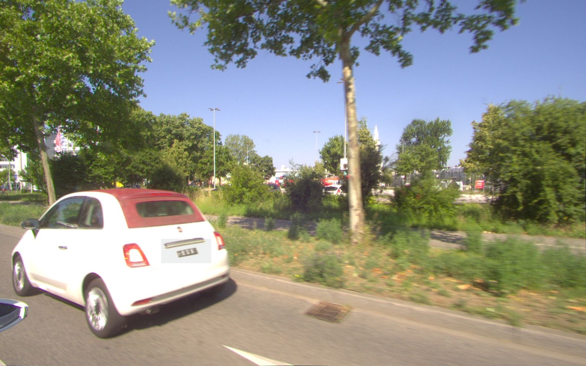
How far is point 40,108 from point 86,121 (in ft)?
9.93

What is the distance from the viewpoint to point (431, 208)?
38.1ft

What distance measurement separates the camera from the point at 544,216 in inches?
377

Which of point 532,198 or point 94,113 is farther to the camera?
point 94,113

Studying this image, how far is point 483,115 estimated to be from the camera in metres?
17.0

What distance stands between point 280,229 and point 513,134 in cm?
794

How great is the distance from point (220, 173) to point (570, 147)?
46.9 m

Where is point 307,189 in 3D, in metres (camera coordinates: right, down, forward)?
(0.69, 0.07, 15.13)

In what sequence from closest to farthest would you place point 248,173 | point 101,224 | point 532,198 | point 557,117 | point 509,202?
1. point 101,224
2. point 557,117
3. point 532,198
4. point 509,202
5. point 248,173

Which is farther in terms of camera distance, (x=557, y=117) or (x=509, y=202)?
(x=509, y=202)

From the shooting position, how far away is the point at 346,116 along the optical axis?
235 inches

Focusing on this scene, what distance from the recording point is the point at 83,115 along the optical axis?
1256 cm

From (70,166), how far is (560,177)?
3473 cm

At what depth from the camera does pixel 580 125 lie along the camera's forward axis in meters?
8.53

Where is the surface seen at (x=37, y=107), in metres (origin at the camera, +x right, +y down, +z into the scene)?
(-11.71, -3.55, 13.71)

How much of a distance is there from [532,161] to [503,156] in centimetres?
115

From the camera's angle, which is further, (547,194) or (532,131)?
(532,131)

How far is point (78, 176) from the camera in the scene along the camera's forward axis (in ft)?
93.5

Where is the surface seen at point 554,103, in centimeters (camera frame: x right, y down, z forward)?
(860, -270, 988)

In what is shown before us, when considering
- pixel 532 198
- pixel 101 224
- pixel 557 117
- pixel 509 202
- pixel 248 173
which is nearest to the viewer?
pixel 101 224

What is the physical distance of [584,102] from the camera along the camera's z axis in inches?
352

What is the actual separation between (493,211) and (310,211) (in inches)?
295

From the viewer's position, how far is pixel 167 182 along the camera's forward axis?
73.9 feet
